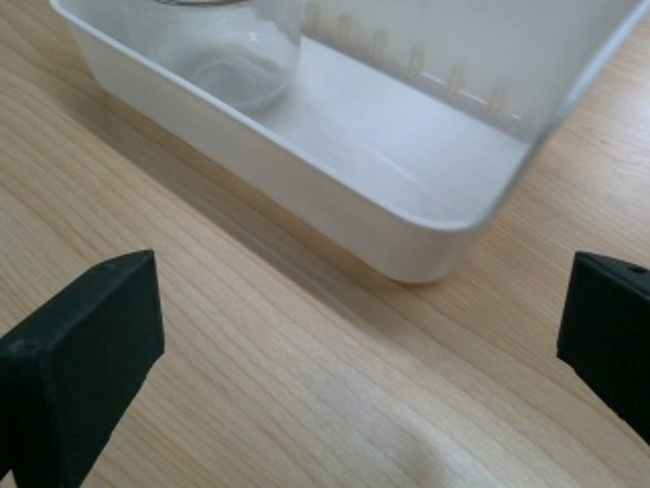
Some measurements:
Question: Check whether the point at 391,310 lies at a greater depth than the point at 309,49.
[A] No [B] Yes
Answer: [A] No

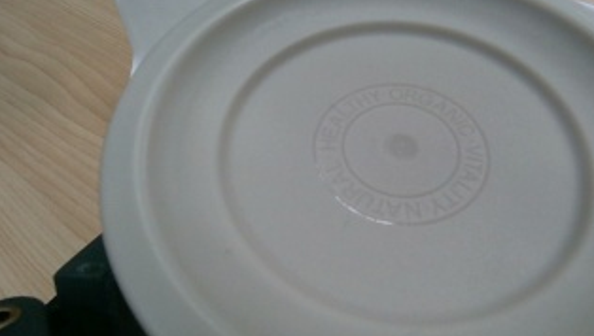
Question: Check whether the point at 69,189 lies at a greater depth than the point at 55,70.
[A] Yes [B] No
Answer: [B] No

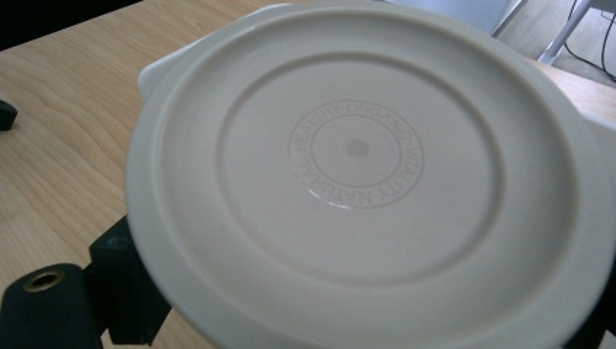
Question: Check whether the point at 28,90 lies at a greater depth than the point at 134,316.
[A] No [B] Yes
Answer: [B] Yes

